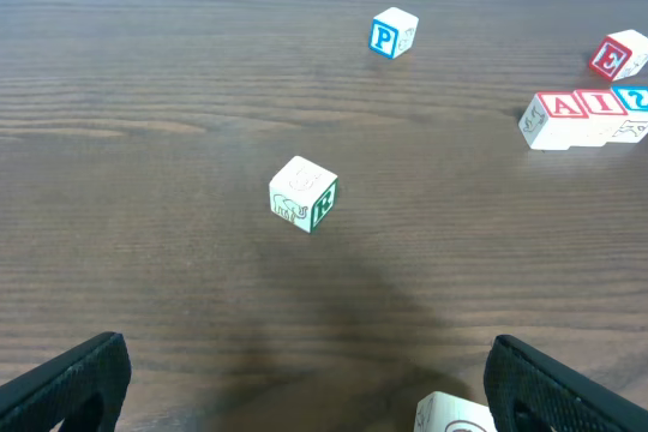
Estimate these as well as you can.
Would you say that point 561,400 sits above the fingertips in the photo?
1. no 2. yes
1. no

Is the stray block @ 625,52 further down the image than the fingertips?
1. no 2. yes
1. no

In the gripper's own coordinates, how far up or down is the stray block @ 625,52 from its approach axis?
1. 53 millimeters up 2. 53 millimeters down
1. 53 millimeters up

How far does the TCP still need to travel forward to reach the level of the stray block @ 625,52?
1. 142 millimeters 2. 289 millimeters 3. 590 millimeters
2. 289 millimeters

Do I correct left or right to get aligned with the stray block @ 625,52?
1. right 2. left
1. right

